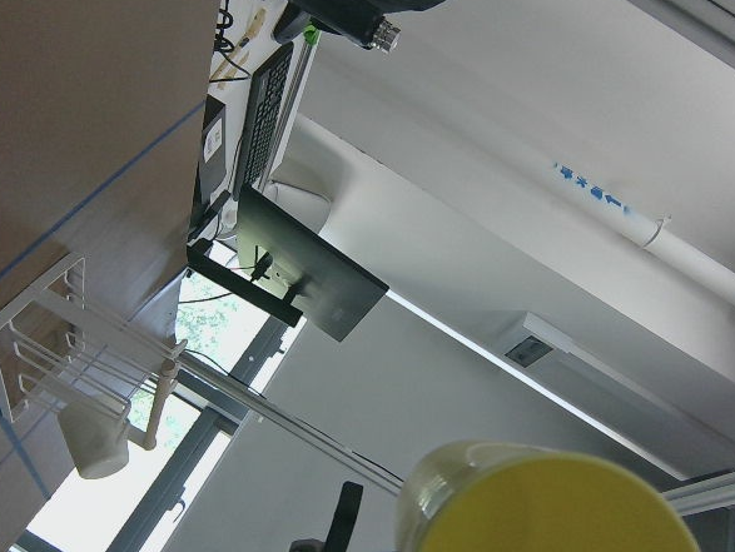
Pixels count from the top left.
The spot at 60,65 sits 18.0 inches from the camera.
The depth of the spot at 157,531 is 95.2 inches.
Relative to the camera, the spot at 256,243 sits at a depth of 46.5 inches.
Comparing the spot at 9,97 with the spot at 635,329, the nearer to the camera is the spot at 9,97.
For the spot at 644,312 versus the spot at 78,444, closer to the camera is the spot at 78,444.
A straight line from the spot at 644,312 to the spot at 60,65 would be 96.5 inches long.
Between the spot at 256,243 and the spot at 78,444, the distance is 22.9 inches.
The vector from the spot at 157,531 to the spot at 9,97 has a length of 94.7 inches.
